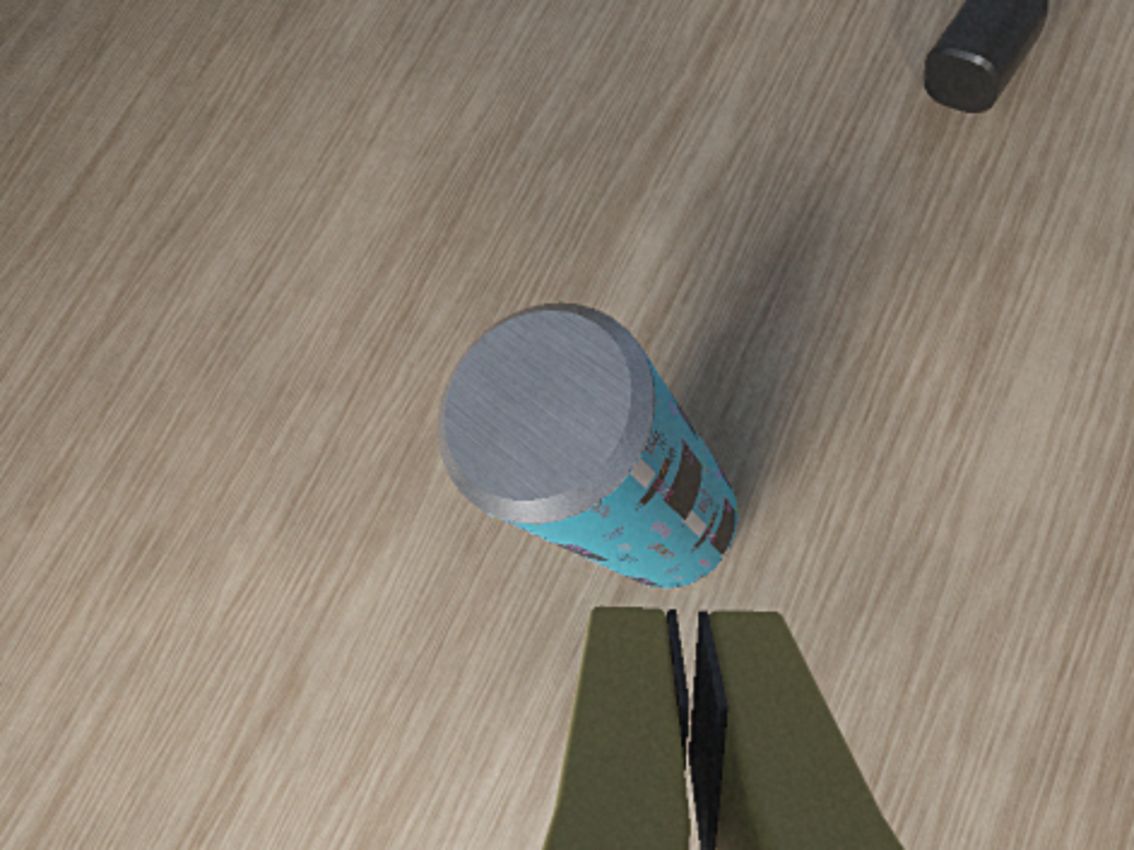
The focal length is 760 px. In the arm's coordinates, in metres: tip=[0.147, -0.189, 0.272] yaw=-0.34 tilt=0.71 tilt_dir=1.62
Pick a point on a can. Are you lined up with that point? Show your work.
Can: at (586, 446)
Where the gripper would land, going straight down: (799, 683)
Offset right in the image ≈ -0.032 m
Offset up in the image ≈ 0.046 m
Image right, in the arm's axes = (cos(yaw), sin(yaw)) = (cos(-0.34), sin(-0.34)) = (0.943, -0.333)
Image up, in the arm's axes = (-sin(yaw), cos(yaw)) = (0.333, 0.943)
Move = offset right × image right + offset up × image up = -0.032 × (0.943, -0.333) + 0.046 × (0.333, 0.943) = (-0.015, 0.054) m
Goal = tip + move = (0.147, -0.189) + (-0.015, 0.054) = (0.132, -0.135) m
Distance to move = √((-0.015)² + 0.054²) = 0.056 m
Lined up (within 0.02 m)? 0.056 ≥ 0.02, so no
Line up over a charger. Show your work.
Charger: at (985, 42)
Where the gripper would land, going straight down: (799, 683)
Offset right in the image ≈ 0.083 m
Offset up in the image ≈ 0.226 m
Image right, in the arm's axes = (cos(yaw), sin(yaw)) = (cos(-0.34), sin(-0.34)) = (0.943, -0.333)
Image up, in the arm's axes = (-sin(yaw), cos(yaw)) = (0.333, 0.943)
Move = offset right × image right + offset up × image up = 0.083 × (0.943, -0.333) + 0.226 × (0.333, 0.943) = (0.154, 0.185) m
Goal = tip + move = (0.147, -0.189) + (0.154, 0.185) = (0.301, -0.004) m
Distance to move = √(0.154² + 0.185²) = 0.241 m
Lined up before the move (within 0.02 m)? 0.241 ≥ 0.02, so no
